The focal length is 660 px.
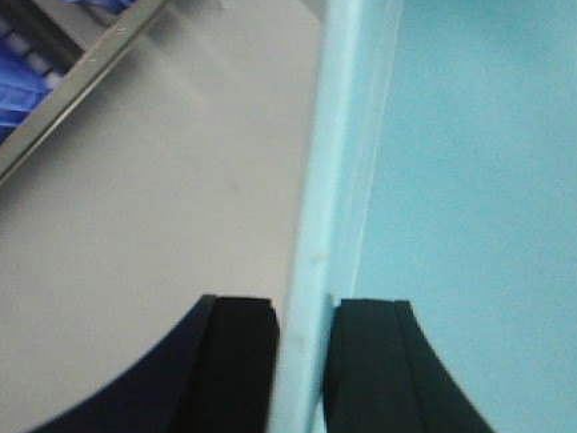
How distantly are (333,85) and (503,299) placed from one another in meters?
0.108

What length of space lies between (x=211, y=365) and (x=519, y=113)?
12.4 centimetres

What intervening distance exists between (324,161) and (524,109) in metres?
0.101

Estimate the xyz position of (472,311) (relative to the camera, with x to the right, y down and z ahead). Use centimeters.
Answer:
(5.2, 2.7, 18.6)

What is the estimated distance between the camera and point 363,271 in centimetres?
19.0

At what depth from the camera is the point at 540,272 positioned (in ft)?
0.597

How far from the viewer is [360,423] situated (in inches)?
3.18

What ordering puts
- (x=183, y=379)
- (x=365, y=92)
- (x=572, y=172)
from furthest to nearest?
(x=572, y=172) → (x=365, y=92) → (x=183, y=379)

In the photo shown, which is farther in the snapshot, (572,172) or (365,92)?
(572,172)

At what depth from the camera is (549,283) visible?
18.2cm

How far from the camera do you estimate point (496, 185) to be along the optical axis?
183mm

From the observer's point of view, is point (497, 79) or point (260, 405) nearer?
point (260, 405)

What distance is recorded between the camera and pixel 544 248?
7.15 inches

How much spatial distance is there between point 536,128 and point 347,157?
99mm

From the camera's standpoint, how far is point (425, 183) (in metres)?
0.187

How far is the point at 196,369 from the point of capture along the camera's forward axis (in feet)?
0.299

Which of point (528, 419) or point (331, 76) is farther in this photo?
point (528, 419)

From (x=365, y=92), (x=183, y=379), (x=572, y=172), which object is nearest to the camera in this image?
(x=183, y=379)

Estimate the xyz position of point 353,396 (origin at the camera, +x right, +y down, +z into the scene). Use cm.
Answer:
(0.8, 2.3, 8.6)

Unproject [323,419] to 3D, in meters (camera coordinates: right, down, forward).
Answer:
(0.005, 0.029, 0.096)

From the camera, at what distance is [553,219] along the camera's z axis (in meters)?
0.181

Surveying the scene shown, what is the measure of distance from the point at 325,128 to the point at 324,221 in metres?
0.015
